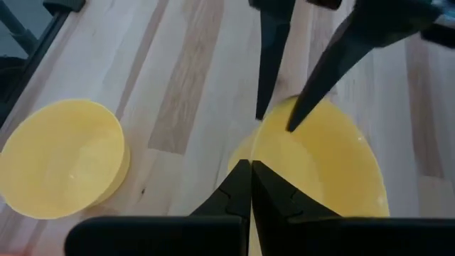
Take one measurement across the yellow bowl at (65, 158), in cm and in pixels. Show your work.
True span: about 11.3 cm
Edges: (40, 110), (81, 209)
Span in pixels = sqrt((81 - 40)^2 + (209 - 110)^2) = 107 px
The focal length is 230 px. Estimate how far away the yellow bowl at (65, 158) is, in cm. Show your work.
Depth = focal length * true span / span in pixels = 230 * 11.3 / 107 = 24.3 cm
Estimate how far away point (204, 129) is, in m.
0.282
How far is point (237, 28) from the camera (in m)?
0.338
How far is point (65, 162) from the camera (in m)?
0.266
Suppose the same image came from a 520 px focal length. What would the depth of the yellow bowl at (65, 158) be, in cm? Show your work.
Depth = focal length * true span / span in pixels = 520 * 11.3 / 107 = 54.9 cm
